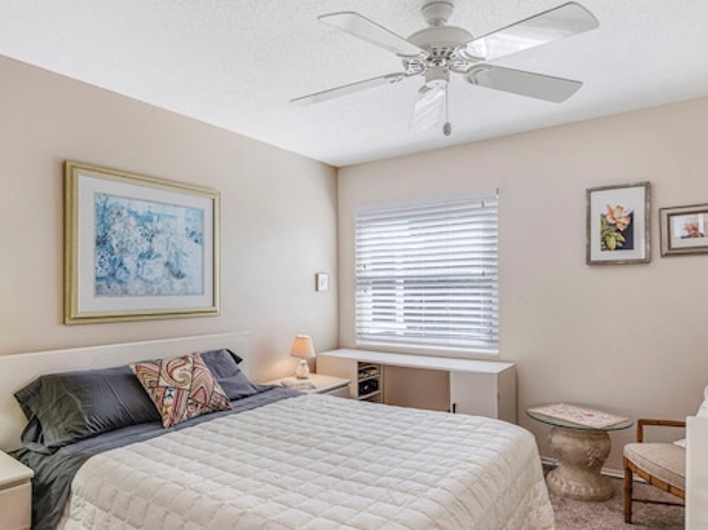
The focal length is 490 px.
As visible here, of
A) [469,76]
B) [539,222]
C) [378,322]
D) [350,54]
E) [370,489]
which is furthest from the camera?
[378,322]

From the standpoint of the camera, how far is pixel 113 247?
9.99ft

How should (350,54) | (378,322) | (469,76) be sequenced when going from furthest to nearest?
(378,322) → (350,54) → (469,76)

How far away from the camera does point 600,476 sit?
10.4 ft

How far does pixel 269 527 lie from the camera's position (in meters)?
1.51

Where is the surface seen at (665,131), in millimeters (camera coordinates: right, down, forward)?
(2100, -897, 3375)

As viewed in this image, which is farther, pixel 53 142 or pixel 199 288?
pixel 199 288

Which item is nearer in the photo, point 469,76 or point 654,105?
point 469,76

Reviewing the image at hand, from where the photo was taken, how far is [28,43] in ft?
8.03

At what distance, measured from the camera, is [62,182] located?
2821 millimetres

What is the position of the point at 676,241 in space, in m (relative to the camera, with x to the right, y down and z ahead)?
(2.15, -0.16, 3.31)

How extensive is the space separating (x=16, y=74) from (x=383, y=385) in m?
3.64

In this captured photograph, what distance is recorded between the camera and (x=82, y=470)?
2.06 metres

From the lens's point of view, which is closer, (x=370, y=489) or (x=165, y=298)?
(x=370, y=489)

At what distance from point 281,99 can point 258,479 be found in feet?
7.66

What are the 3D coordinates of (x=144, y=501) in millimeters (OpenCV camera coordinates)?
(-798, 900, 1806)

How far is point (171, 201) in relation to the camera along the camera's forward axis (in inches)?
133

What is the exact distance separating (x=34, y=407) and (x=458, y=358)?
3.10 meters

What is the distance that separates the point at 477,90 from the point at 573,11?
1.49m

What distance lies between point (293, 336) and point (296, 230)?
3.19 ft

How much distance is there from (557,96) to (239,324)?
9.05ft

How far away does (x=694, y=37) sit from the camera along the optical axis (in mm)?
2472

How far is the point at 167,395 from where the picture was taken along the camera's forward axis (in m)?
2.68
